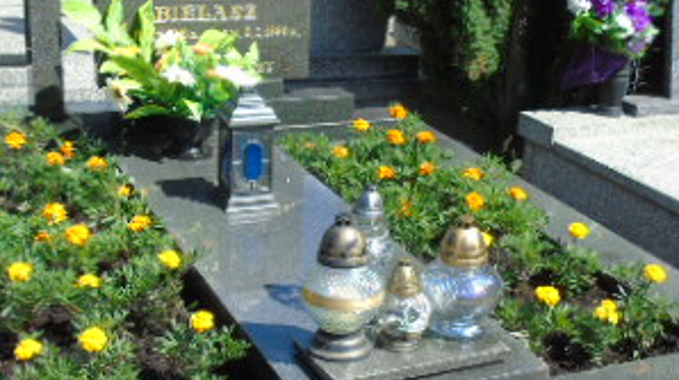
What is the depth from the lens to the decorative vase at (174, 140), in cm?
348.9
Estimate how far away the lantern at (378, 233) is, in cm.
235.0
